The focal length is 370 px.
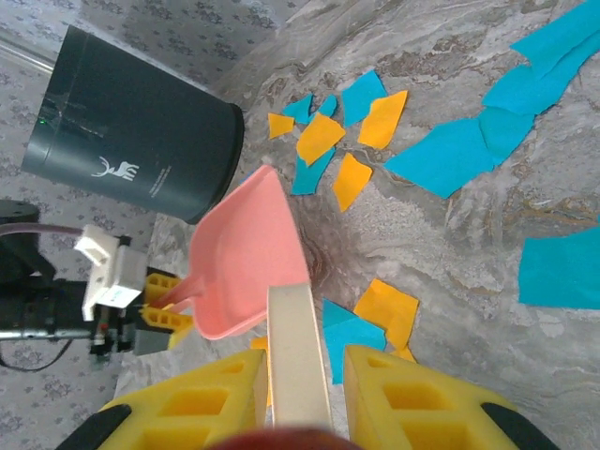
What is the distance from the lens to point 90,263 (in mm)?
778

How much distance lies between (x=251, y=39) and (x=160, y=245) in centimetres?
44.2

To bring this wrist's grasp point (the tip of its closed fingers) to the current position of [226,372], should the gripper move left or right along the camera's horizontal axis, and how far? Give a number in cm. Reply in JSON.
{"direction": "left", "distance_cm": 1.7}

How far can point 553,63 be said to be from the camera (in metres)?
0.249

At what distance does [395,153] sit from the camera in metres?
0.340

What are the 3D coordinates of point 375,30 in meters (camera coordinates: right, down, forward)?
(0.084, -0.220, 0.411)

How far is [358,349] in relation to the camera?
8.6 cm

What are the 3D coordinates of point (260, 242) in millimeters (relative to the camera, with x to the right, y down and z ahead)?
(-40, 16, 354)

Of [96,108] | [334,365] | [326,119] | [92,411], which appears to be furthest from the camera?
[92,411]

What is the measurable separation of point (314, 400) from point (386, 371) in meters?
0.032

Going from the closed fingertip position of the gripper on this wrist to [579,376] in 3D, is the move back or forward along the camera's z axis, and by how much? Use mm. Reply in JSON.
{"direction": "forward", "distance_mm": 103}

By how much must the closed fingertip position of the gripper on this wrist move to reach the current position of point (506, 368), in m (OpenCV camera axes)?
(0.126, 0.053, 0.131)

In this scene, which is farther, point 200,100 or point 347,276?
point 200,100

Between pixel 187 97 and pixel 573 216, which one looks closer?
pixel 573 216

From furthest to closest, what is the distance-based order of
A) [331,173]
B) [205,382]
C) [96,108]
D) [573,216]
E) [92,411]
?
1. [92,411]
2. [96,108]
3. [331,173]
4. [573,216]
5. [205,382]

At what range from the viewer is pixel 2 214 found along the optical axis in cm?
29.7

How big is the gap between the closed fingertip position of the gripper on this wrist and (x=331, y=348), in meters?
0.257

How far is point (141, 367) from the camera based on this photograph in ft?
2.221

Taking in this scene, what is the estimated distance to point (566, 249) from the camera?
21.6 cm

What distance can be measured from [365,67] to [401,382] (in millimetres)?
398

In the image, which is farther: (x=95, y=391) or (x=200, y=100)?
(x=95, y=391)

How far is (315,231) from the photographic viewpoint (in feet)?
1.304

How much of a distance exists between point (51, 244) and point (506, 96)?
820 millimetres

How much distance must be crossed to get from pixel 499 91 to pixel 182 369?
536 millimetres

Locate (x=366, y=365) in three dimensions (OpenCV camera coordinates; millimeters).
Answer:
(14, 30, 78)

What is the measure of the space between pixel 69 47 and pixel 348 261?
44.3cm

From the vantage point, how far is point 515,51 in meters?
0.275
